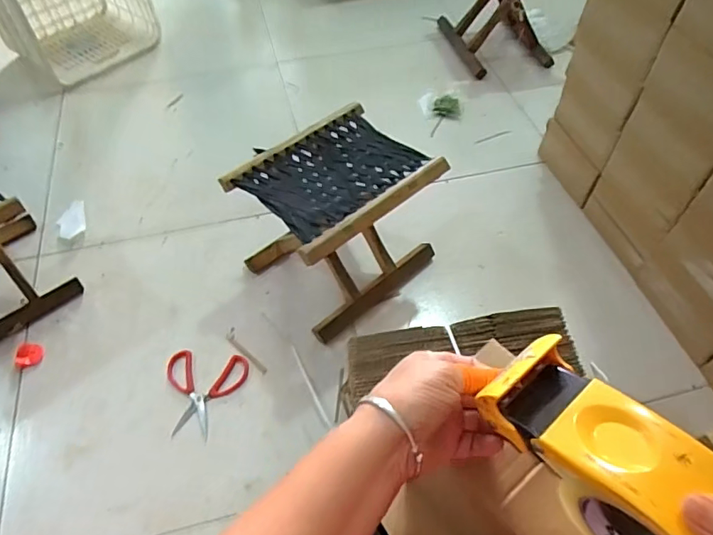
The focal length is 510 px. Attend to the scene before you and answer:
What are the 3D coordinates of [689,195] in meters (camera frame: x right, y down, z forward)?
(0.581, -0.125, 0.884)

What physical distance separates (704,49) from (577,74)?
34.9 cm

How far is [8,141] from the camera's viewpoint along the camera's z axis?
1.36 meters

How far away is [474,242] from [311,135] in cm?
46.3

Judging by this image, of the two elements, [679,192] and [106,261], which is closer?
[679,192]

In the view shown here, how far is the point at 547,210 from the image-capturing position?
3.987ft

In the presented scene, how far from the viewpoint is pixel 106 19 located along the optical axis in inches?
67.00

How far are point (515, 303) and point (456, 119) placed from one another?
2.008 feet

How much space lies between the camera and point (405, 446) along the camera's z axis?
0.32m

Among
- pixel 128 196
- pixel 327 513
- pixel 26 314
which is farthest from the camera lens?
pixel 128 196

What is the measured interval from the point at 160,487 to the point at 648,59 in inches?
43.74

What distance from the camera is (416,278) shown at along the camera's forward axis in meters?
1.05

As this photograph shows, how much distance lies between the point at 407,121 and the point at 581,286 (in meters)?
0.66

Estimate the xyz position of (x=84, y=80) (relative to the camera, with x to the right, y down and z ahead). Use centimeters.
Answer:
(-82.6, -56.6, 153.9)

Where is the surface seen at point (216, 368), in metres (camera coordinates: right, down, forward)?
(-0.256, 0.185, 0.931)

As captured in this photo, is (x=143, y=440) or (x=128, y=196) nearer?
(x=143, y=440)

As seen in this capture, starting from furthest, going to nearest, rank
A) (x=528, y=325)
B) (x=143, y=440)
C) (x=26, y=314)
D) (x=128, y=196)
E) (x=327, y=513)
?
(x=128, y=196)
(x=26, y=314)
(x=143, y=440)
(x=528, y=325)
(x=327, y=513)

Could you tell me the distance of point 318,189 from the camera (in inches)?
33.72

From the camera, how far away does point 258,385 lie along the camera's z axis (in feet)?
3.00

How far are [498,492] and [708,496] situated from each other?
0.477ft

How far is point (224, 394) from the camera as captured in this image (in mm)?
902

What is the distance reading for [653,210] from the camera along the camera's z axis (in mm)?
972

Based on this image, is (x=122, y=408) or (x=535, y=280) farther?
(x=535, y=280)
